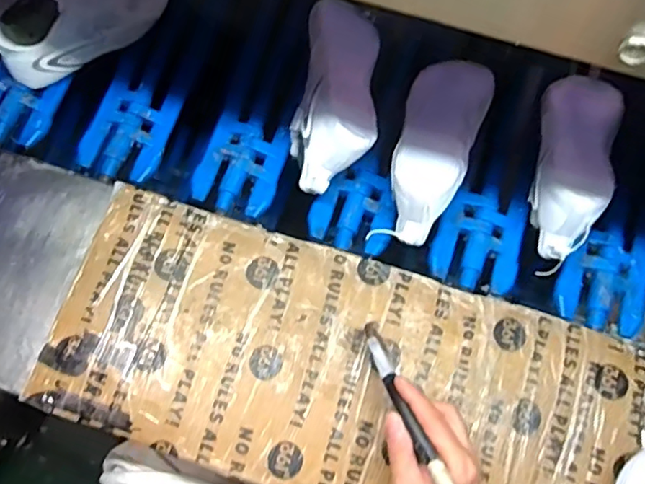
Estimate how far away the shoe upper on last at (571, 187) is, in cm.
60.9
